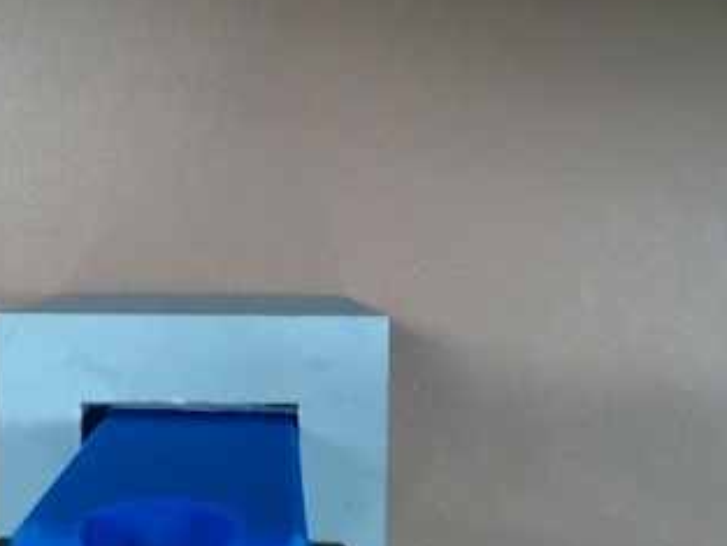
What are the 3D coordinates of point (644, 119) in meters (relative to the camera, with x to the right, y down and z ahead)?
(0.088, -0.049, 0.298)

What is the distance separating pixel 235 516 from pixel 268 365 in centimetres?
6.1

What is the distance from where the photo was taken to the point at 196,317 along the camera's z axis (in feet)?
0.661

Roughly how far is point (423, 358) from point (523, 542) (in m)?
0.067

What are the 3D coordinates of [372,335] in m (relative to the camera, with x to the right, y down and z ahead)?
(0.002, 0.014, 0.208)

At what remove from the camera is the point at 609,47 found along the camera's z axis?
0.968 ft

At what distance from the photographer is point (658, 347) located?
0.987 ft

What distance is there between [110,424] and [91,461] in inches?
1.08

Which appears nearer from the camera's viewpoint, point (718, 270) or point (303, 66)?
point (303, 66)

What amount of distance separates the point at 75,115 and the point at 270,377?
4.73 inches

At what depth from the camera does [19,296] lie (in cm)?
26.9

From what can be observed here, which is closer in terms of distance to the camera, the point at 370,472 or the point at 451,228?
the point at 370,472

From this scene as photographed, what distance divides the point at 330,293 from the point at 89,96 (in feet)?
0.321

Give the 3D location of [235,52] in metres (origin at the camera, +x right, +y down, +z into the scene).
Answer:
(-0.040, -0.069, 0.277)

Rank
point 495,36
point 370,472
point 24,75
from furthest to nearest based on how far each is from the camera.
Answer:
point 495,36 > point 24,75 > point 370,472

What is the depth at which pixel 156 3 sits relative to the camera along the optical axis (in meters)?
0.273

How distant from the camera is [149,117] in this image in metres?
0.274

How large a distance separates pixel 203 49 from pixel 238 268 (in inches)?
2.73

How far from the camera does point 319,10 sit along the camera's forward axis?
281mm

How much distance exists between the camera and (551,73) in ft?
0.960

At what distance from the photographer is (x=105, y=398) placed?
0.198 meters

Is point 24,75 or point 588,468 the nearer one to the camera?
point 24,75

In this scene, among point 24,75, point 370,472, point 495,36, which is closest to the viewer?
point 370,472
